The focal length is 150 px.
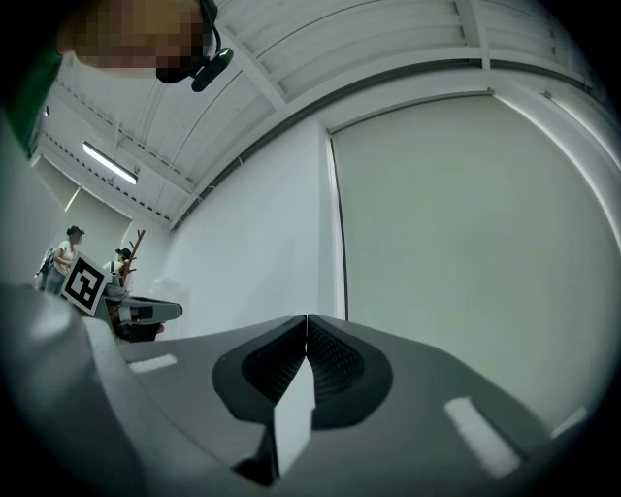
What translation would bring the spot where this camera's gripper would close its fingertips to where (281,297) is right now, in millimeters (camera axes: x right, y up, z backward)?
(-82, -124, -366)

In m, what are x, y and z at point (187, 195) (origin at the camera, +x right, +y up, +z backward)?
(-2.015, 0.818, -1.979)

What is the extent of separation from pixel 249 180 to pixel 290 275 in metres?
0.98

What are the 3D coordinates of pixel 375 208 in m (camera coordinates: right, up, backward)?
(0.297, 0.163, -0.615)

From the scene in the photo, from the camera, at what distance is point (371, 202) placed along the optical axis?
63.8 centimetres

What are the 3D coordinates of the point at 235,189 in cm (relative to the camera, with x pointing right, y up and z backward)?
(-67.0, 50.2, -122.0)

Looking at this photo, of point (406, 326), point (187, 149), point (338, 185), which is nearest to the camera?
point (406, 326)

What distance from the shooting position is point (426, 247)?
439mm

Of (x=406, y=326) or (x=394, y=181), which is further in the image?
(x=394, y=181)

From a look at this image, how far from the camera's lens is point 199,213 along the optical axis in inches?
69.58

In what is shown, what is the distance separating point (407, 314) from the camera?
0.39 meters

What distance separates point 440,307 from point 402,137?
3.085 feet

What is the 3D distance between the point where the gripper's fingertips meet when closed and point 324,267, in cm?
37.3

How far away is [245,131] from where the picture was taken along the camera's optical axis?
4.445ft

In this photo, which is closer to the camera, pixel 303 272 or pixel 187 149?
pixel 303 272

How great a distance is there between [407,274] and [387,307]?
0.13 metres

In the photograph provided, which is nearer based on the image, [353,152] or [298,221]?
[298,221]

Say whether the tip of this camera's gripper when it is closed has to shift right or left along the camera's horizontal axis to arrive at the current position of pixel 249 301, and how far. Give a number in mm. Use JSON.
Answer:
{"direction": "left", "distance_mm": 225}

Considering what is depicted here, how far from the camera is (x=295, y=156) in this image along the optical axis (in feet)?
2.84

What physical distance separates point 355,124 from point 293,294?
4.518ft

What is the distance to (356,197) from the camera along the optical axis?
0.69 meters

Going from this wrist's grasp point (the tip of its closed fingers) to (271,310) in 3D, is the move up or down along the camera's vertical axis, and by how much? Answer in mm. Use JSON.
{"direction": "down", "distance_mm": 171}

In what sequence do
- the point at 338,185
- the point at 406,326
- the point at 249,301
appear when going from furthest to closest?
the point at 338,185, the point at 249,301, the point at 406,326

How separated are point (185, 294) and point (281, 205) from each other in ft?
3.48

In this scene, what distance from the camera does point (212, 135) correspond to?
1.37 m

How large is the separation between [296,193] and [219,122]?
5.307 feet

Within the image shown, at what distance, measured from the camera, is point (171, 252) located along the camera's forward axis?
82.47 inches
